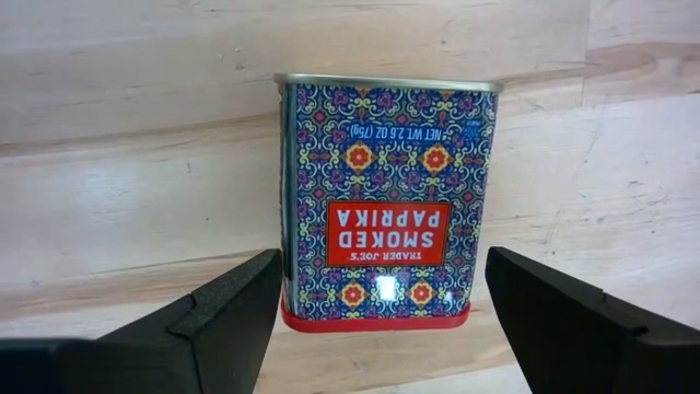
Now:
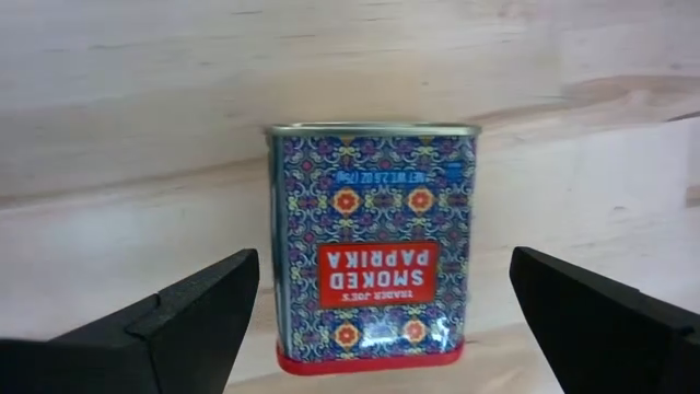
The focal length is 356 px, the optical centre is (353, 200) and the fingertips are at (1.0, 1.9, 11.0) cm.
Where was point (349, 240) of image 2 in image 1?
[360, 198]
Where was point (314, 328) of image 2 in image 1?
[320, 286]
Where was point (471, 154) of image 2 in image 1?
[492, 113]
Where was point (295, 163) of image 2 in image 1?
[308, 113]
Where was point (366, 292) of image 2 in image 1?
[375, 252]
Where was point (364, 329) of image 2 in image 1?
[371, 290]
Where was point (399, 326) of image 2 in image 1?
[406, 288]
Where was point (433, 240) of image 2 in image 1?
[446, 201]
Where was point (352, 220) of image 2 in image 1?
[364, 177]
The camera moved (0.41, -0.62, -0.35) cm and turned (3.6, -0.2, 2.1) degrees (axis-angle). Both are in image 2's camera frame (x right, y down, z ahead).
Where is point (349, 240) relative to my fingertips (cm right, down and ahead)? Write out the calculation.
Same point in image 1: (360, 198)
Lens distortion: small
With the camera's turn undone = (360, 198) rotated by (-3.6, 0.2, -2.1) degrees = (362, 220)
Disparity in y = 220 - 240 = -20 px
Pixels from centre = 220 - 200 = 20 px
Depth = (focal length * move down - pixels from centre * move ahead) / disparity = (356 * (-0.62) - 20 * (-0.35)) / (-20) = (-220.72 - (-7)) / (-20) = -213.72 / (-20) = 10.7 cm
Right of the camera = (x - centre x) * depth / focal length = (349 - 353) * 10.7 / 356 = -0.1 cm
Down from the camera = (y - centre y) * depth / focal length = (240 - 200) * 10.7 / 356 = 1.2 cm
Offset = (right, down, depth) - fingertips = (-0.1, 1.2, 10.7) - (1.0, 1.9, 11.0) = (-1.1, -0.7, -0.3) cm
Would closing now pinch that exact spot? yes
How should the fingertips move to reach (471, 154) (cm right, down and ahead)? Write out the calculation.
Same point in image 1: (492, 113)
Lens distortion: small
With the camera's turn undone = (492, 113) rotated by (-3.6, 0.2, -2.1) degrees = (489, 131)
Disparity in y = 131 - 154 = -23 px
Pixels from centre = 131 - 200 = -69 px
Depth = (focal length * move down - pixels from centre * move ahead) / disparity = (356 * (-0.62) - (-69) * (-0.35)) / (-23) = (-220.72 - 24.15) / (-23) = -244.87 / (-23) = 10.6 cm
Right of the camera = (x - centre x) * depth / focal length = (471 - 353) * 10.6 / 356 = 3.5 cm
Down from the camera = (y - centre y) * depth / focal length = (154 - 200) * 10.6 / 356 = -1.4 cm
Offset = (right, down, depth) - fingertips = (3.5, -1.4, 10.6) - (1.0, 1.9, 11.0) = (2.5, -3.3, -0.4) cm
Would closing now pinch that exact spot? no
